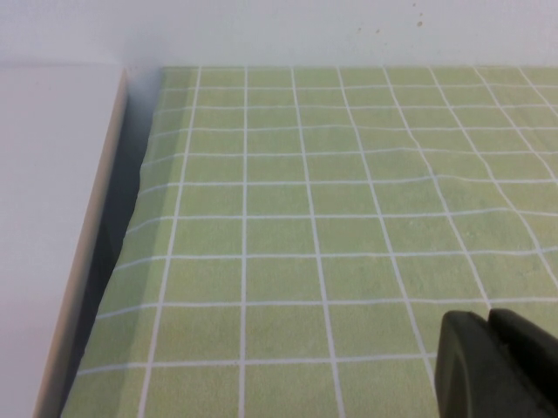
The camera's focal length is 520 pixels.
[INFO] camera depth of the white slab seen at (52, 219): 15.1 inches.
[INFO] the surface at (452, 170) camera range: 17.7 inches.
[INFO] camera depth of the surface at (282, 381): 11.2 inches.
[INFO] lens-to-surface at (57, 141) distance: 18.3 inches.
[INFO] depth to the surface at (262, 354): 11.7 inches.
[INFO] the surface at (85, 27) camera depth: 21.9 inches.
